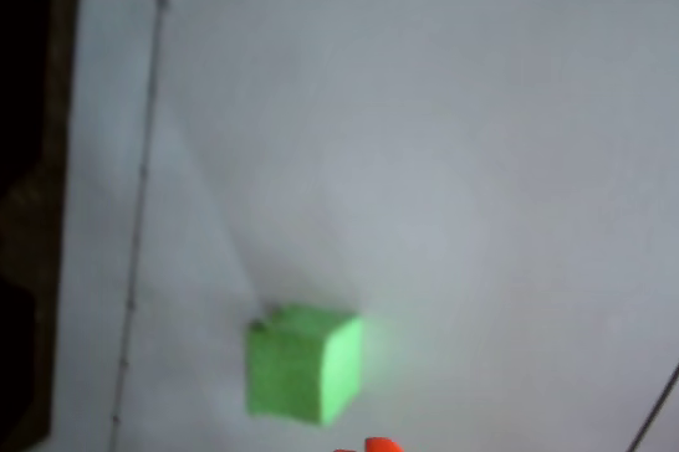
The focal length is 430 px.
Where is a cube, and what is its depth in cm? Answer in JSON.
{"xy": [302, 365], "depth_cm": 15.0}
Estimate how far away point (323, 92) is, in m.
0.165
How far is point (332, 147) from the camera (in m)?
0.169
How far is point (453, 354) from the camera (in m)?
0.168
